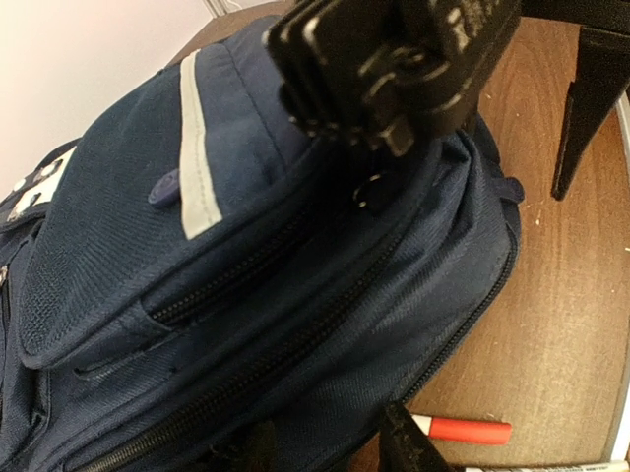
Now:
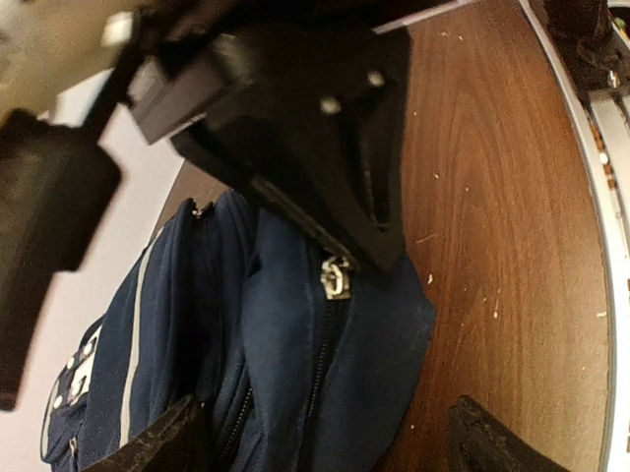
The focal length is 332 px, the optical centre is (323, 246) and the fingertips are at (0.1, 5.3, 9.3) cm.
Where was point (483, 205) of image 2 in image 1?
[532, 130]
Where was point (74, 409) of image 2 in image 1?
[17, 224]
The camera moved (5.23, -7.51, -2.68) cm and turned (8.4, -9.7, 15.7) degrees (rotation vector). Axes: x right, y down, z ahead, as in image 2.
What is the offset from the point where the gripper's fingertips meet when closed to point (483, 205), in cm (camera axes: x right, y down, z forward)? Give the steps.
Same point in image 1: (532, 130)
Lens distortion: too large to triangulate
Estimated depth ≈ 22.5 cm
Right of the camera ≈ 11.9 cm
Down from the camera ≈ -3.1 cm
Offset = (right, down, depth) - fingertips = (11.9, -3.1, 22.5) - (0.1, 5.3, 9.3) = (11.8, -8.4, 13.2) cm
Would closing now pinch that exact spot? no
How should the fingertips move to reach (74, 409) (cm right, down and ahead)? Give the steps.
Same point in image 1: (17, 224)
Lens distortion: too large to triangulate
Estimated depth ≈ 20.7 cm
Right of the camera ≈ -21.6 cm
Down from the camera ≈ 14.2 cm
Offset = (right, down, depth) - fingertips = (-21.6, 14.2, 20.7) - (0.1, 5.3, 9.3) = (-21.7, 8.9, 11.4) cm
Would closing now pinch that exact spot? no
